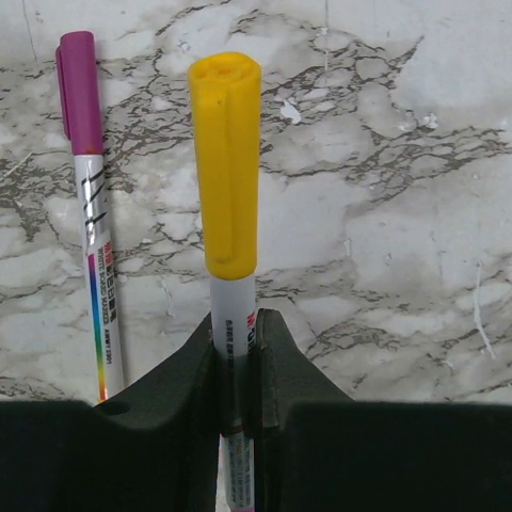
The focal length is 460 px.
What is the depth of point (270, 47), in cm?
17.3
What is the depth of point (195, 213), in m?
0.179
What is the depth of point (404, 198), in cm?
18.4
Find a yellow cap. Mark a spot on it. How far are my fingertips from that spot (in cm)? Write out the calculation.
Where the fingertips would meet: pixel (242, 319), depth ≈ 14.9 cm
Yellow cap: pixel (225, 75), depth ≈ 7.5 cm
Forward = object depth − fingertip depth = 7.5 − 14.9 = -7.4 cm
Right of the fingertips ≈ 0.1 cm
Down from the fingertips ≈ -4.9 cm
Straight-line distance = √(forward² + right² + down²) = √((-7.4)² + 0.1² + (-4.9)²) = 8.9 cm
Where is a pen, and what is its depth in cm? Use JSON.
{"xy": [77, 63], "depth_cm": 15.9}
